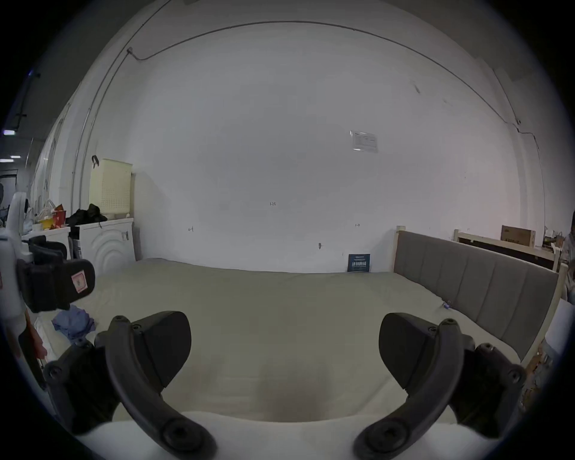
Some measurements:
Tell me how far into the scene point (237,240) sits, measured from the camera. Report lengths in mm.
about 1176 mm

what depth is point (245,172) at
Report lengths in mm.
about 1130 mm

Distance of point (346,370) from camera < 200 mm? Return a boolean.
false

